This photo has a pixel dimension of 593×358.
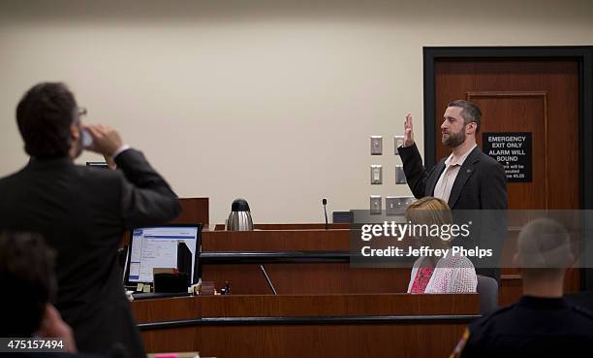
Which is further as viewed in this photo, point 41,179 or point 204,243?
point 204,243

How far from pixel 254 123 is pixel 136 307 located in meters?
5.72

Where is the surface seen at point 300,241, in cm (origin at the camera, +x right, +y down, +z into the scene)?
(2, 29, 793)

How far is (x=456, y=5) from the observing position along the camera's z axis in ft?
39.2

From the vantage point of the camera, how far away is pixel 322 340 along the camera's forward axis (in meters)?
6.65

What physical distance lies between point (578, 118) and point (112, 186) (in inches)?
336

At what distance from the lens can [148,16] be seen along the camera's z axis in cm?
1187

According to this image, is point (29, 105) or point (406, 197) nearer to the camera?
point (29, 105)

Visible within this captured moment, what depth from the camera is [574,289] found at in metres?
12.3

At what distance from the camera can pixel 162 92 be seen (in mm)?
11875

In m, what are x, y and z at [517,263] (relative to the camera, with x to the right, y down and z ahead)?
(0.54, 0.21, 4.09)

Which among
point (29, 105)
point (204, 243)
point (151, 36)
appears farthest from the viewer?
point (151, 36)

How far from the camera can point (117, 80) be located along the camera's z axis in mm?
11883

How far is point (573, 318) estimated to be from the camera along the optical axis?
3.93 meters

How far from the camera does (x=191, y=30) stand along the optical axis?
11883mm

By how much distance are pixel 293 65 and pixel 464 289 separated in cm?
541

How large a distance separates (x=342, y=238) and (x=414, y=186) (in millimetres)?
1315

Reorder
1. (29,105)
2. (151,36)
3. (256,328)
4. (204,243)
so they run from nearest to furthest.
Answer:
(29,105), (256,328), (204,243), (151,36)

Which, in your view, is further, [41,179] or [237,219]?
[237,219]

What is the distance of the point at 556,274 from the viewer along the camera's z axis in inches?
156

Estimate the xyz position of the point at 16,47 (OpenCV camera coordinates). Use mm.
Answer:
(-1991, -939, 11883)

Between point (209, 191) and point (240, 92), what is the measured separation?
741 mm

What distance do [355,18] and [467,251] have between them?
414cm
